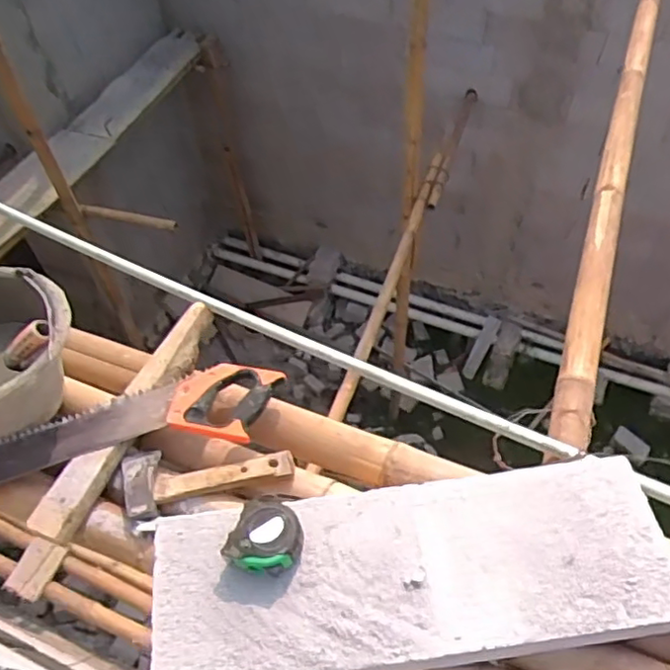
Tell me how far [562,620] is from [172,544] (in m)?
0.45

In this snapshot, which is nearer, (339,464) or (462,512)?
(462,512)

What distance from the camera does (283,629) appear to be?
683mm

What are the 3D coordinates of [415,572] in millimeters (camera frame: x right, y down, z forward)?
(92, 271, 721)

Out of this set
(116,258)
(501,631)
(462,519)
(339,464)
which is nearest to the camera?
(501,631)

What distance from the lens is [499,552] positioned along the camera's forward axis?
739 millimetres

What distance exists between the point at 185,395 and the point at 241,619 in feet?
1.08

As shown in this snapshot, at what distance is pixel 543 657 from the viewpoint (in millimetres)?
743

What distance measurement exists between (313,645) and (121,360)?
0.55 m

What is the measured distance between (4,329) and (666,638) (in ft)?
3.19

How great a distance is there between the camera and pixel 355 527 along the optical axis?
2.457 ft

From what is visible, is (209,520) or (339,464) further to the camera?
(339,464)

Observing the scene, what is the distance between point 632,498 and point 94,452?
70.0 cm

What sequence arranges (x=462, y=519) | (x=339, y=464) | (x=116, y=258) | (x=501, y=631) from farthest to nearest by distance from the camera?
(x=116, y=258) > (x=339, y=464) > (x=462, y=519) > (x=501, y=631)

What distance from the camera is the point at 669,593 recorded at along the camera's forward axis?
695 mm

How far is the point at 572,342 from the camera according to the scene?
110.4 cm

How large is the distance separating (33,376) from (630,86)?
4.705 ft

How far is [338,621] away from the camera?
689 mm

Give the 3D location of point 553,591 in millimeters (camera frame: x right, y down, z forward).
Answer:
(245, 287, 707)

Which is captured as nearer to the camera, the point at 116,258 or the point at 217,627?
the point at 217,627

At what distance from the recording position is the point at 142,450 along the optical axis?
2.963 feet

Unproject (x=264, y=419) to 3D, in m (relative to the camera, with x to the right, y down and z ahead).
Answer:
(-0.104, 0.124, 0.927)

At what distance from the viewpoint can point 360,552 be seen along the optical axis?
28.90 inches
